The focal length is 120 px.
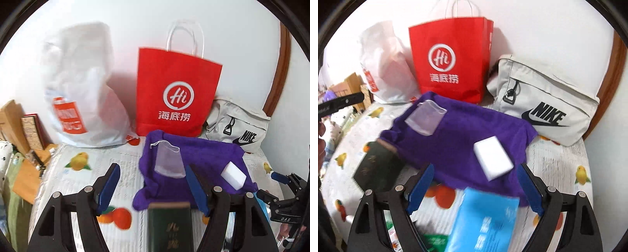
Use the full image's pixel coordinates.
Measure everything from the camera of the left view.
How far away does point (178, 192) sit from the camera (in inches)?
10.23

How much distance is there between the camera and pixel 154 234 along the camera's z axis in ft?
0.468

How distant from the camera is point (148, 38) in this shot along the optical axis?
0.283 meters

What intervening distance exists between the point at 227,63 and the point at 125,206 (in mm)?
575

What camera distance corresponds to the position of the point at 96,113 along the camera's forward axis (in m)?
0.227

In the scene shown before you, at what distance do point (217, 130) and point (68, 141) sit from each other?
1.641 ft

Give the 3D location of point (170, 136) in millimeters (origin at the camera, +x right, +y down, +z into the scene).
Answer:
(54, 7, 361)

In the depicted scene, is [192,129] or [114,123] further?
[192,129]

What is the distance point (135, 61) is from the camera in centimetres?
33.2

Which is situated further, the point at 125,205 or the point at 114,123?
the point at 114,123

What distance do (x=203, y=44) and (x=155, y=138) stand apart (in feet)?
1.196

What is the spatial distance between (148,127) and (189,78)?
0.625 ft

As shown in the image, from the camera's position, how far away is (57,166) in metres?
0.258

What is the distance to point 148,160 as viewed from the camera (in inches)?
11.59

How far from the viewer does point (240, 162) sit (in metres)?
0.322

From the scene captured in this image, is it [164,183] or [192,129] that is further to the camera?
[192,129]

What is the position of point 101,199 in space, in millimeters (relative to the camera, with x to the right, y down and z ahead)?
(-35, 44, 67)
